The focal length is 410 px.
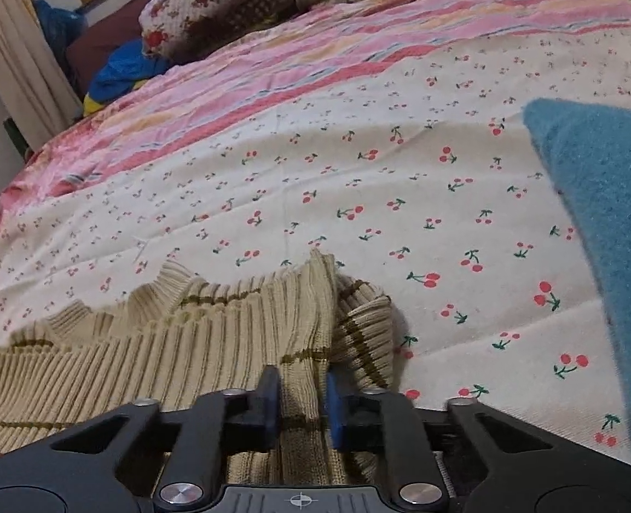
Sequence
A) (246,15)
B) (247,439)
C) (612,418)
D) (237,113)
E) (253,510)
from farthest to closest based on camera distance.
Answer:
(246,15) > (237,113) > (612,418) > (247,439) > (253,510)

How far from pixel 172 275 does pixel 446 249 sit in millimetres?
182

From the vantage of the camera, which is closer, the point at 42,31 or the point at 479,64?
the point at 479,64

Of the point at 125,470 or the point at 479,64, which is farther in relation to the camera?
the point at 479,64

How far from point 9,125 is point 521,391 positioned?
2.658m

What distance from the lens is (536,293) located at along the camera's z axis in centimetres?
18.6

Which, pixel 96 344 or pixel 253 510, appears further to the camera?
pixel 96 344

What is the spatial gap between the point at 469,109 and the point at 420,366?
0.261 m

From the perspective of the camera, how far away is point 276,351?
0.536 feet

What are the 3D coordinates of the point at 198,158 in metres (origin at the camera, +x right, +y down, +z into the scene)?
(-0.131, -0.111, 0.440)

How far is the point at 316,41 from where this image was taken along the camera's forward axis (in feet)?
2.135

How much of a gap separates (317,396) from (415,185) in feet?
0.631

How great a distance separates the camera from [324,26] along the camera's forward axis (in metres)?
0.727

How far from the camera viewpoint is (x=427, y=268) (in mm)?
226

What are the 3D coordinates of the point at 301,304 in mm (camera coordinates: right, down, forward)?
(-6, 20, 174)

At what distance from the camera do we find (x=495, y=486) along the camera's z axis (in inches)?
2.11

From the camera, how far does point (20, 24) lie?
59.44 inches

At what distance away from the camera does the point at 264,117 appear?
46.7 cm

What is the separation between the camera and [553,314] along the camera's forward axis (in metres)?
0.174

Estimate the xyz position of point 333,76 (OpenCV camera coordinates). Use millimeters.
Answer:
(24, -232, 493)

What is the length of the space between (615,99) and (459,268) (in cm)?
26.4

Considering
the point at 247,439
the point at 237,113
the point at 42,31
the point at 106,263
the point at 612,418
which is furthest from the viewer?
the point at 42,31

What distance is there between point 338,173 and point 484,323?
0.608 ft
